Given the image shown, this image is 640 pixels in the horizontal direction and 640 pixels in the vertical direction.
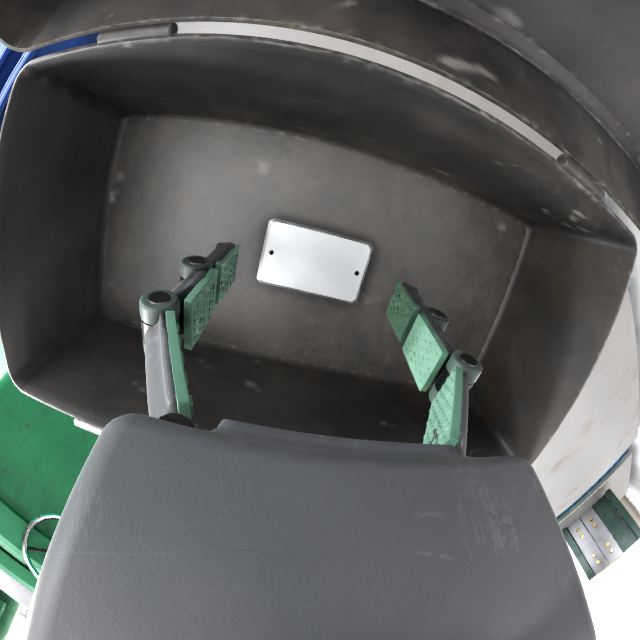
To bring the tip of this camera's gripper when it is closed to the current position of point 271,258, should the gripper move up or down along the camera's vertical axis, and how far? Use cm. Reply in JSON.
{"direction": "up", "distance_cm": 2.8}

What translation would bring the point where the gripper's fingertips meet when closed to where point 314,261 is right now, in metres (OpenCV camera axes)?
(-0.002, -0.026, 0.048)

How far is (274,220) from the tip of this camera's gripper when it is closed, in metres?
0.072

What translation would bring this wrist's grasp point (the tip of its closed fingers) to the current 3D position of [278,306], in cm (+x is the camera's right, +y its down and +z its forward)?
(-3.2, 0.6, 7.2)

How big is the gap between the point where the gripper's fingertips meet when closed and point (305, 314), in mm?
77

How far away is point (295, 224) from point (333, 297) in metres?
0.063

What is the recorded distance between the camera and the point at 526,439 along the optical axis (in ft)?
0.626

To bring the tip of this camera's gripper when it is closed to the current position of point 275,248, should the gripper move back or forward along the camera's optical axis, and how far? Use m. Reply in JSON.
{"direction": "forward", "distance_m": 0.042}

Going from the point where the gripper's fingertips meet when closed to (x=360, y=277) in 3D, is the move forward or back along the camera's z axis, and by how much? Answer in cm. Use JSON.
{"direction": "forward", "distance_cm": 5.5}

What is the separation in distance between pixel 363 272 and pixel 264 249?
76 millimetres

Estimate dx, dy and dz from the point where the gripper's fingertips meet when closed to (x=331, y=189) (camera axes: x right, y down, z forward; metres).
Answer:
(0.011, -0.081, 0.040)

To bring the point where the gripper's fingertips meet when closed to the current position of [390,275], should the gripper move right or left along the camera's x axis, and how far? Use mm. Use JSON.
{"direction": "right", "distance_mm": 60}

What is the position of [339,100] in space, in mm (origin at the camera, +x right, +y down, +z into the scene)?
(10, -110, 121)

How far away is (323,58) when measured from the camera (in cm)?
8.3

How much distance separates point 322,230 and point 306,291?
4.8cm

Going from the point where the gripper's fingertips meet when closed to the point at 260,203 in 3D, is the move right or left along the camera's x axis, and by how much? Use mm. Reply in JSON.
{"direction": "left", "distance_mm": 43}

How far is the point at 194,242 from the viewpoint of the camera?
0.711 feet

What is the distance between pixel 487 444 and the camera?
21.6 cm

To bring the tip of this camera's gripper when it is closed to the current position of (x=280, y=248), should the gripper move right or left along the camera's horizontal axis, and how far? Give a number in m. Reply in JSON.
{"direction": "left", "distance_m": 0.027}

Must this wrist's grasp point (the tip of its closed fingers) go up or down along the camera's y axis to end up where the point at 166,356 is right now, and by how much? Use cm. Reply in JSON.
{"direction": "down", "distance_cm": 2.8}
